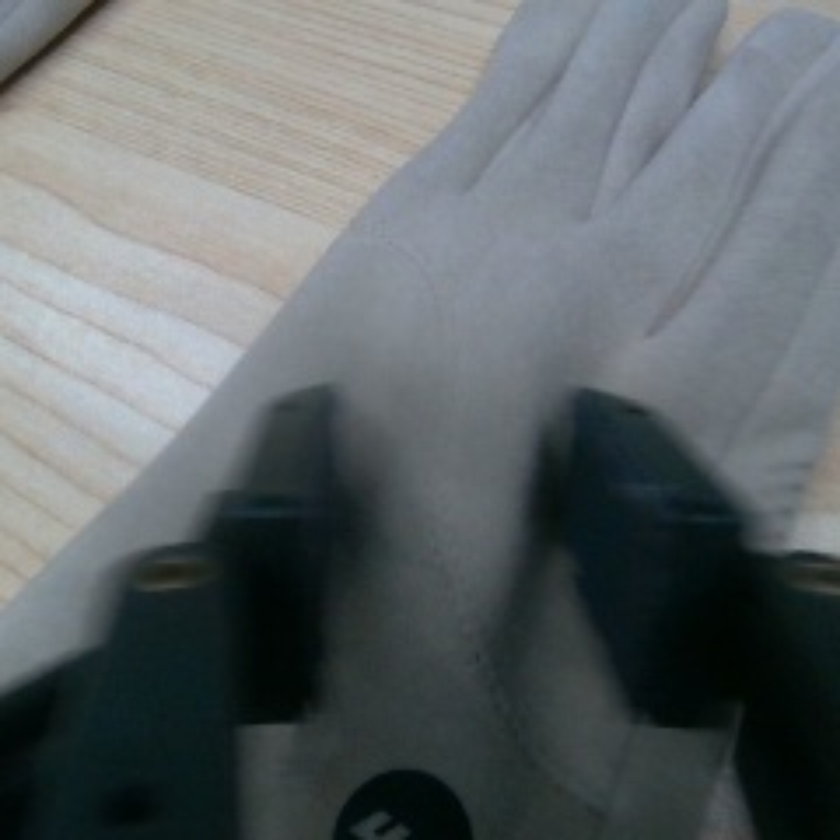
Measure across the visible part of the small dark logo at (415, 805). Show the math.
Real size ≈ 1.3 cm
Opposite edges: (344, 805), (460, 805)
Apparent size = 460 - 344 = 116 px
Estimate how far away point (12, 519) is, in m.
0.115
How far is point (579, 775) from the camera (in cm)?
8.2
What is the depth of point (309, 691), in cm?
7.5
